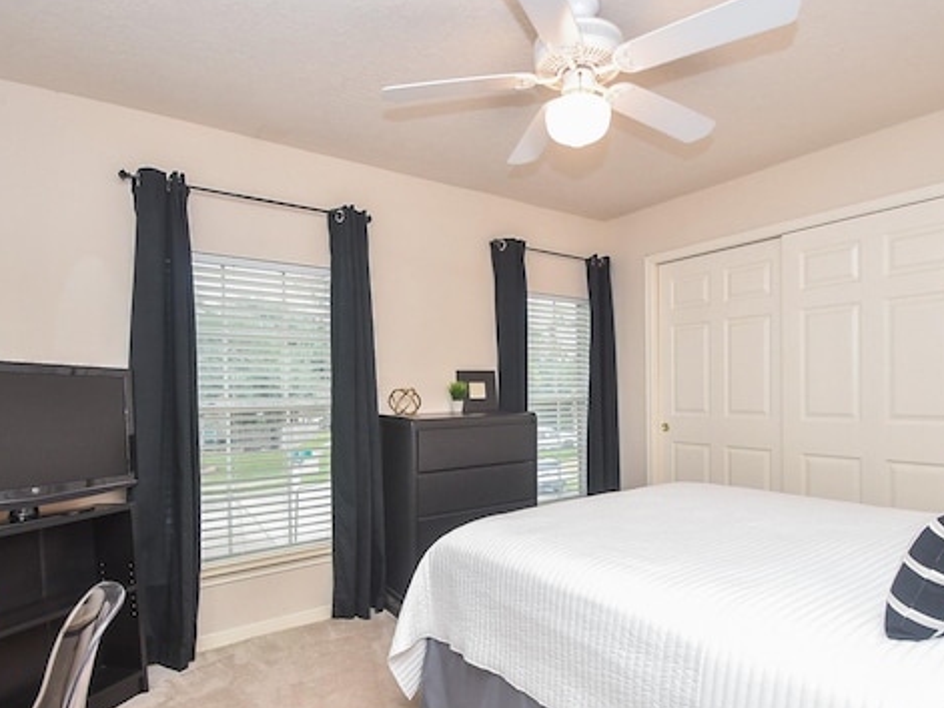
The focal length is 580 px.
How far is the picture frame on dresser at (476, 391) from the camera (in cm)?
366.4
